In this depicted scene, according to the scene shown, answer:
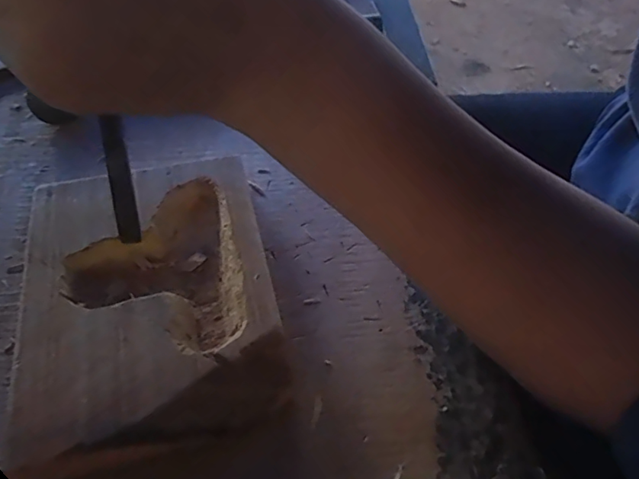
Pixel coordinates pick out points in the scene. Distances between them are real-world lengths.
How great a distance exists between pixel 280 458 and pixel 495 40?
5.764 ft

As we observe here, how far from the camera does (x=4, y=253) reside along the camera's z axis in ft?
0.88

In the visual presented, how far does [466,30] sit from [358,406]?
1772mm

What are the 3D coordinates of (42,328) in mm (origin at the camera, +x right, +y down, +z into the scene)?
(-112, 36, 213)

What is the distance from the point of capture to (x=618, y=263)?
18.8 centimetres

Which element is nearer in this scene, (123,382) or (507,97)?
(123,382)

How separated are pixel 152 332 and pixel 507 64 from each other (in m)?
1.63

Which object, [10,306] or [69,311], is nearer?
[69,311]

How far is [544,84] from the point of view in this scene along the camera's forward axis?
152.4cm

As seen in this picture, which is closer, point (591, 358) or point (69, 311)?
point (591, 358)

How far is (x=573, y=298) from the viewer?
19.1 centimetres

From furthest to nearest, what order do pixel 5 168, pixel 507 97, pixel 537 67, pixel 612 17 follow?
pixel 612 17 > pixel 537 67 > pixel 507 97 > pixel 5 168

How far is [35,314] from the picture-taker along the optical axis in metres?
0.22

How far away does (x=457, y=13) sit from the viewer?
1.84 meters

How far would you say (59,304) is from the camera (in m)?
0.22

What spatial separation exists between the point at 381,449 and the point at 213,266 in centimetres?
11.1

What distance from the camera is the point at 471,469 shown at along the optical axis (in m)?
0.20

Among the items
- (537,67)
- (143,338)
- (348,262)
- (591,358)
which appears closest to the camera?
(591,358)

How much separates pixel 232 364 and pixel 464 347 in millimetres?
100

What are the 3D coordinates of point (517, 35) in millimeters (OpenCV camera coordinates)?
(644, -665, 1725)

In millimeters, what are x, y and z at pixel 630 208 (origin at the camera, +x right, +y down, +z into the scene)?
(161, -16, 274)

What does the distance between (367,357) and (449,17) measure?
72.36 inches

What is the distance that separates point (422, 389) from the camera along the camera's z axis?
0.712 ft
